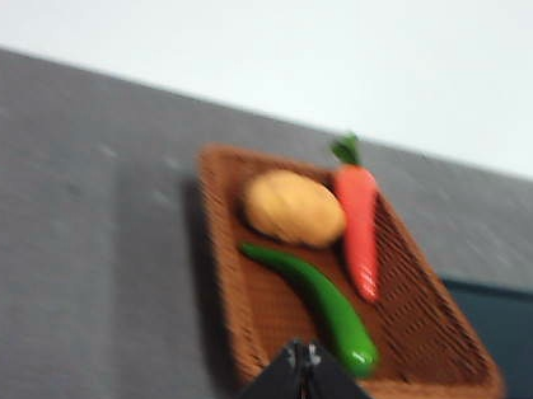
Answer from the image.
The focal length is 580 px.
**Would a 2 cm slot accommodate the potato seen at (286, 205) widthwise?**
No

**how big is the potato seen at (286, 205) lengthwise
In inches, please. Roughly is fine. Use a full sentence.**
From one end to the other, the potato seen at (286, 205) is roughly 4 in.

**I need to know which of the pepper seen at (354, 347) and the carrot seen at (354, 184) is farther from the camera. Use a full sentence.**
Ranking the pepper seen at (354, 347) and the carrot seen at (354, 184) by depth, the farther comes out as the carrot.

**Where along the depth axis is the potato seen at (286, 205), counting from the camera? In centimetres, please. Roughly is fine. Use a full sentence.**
The potato seen at (286, 205) is at a depth of 50 cm.

